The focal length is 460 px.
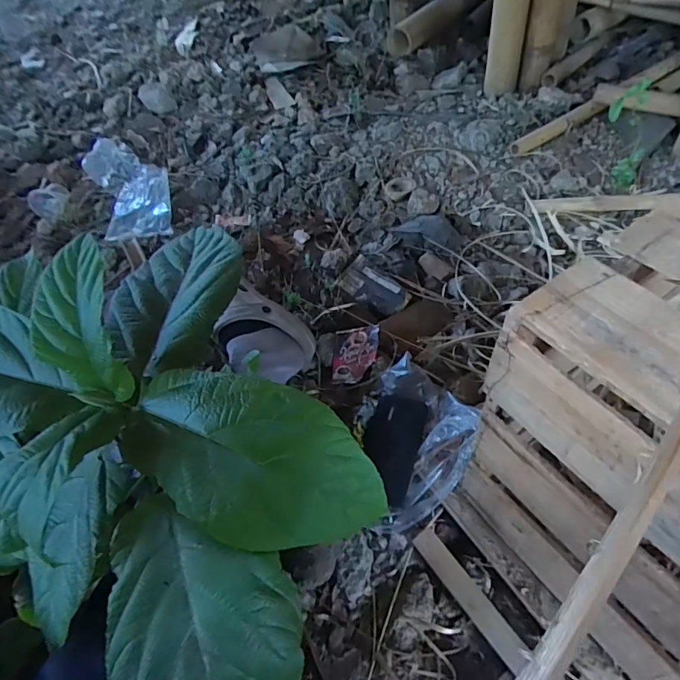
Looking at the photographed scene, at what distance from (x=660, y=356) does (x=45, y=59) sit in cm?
181.3

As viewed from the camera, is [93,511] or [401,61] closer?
[93,511]

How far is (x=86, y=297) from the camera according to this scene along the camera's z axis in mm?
309

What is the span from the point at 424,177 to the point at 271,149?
37.3 centimetres

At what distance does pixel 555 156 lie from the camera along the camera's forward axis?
1044 mm

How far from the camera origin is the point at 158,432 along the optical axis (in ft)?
1.11

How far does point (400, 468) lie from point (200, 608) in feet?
1.27

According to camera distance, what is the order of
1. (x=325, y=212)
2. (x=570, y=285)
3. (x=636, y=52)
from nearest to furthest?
(x=570, y=285), (x=325, y=212), (x=636, y=52)

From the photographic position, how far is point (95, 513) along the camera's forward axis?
36.1 cm

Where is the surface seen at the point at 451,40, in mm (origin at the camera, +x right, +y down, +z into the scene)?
(326, -875, 1341)

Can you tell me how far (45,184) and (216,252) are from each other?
0.79 meters

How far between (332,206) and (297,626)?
841mm

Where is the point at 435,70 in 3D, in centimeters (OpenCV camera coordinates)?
(26.8, -75.3, 128.2)

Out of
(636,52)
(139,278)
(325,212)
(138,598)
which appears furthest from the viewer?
(636,52)

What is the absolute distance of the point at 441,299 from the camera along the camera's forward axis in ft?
2.83

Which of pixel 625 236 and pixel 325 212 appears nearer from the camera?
pixel 625 236

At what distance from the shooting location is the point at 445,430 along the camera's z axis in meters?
0.67

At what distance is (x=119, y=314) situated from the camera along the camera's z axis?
42.2cm

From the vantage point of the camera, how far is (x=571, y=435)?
36.7 cm

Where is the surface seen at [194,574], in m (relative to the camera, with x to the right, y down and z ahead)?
(-0.107, 0.172, 0.336)

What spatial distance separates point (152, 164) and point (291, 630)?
1070 mm

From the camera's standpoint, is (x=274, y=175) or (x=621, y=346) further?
(x=274, y=175)

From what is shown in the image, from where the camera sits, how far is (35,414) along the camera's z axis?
0.34m
